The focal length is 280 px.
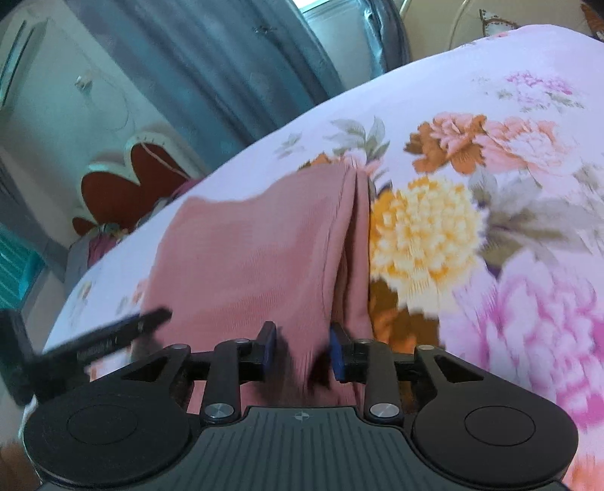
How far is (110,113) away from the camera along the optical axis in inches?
47.51

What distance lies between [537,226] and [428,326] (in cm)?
10.7

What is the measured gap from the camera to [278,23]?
2.750ft

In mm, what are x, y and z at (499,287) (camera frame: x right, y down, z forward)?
(121, 16, 141)

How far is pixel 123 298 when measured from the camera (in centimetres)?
45.5

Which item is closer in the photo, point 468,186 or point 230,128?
point 468,186

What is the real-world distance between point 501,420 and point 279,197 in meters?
0.24

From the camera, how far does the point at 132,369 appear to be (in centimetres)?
6.9

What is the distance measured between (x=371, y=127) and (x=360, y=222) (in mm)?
175

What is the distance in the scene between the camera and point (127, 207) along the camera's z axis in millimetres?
1664

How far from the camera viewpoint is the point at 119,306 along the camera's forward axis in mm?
453

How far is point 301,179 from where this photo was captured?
0.26 m

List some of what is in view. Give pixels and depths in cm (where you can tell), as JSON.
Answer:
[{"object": "bedsheet", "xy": [490, 188], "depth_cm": 18.1}, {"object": "garment", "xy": [245, 257]}]

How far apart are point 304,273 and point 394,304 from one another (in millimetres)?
65

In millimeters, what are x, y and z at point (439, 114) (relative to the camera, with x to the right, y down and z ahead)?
(161, -172, 270)

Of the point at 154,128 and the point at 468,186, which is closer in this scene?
the point at 468,186

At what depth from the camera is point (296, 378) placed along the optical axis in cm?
13.0
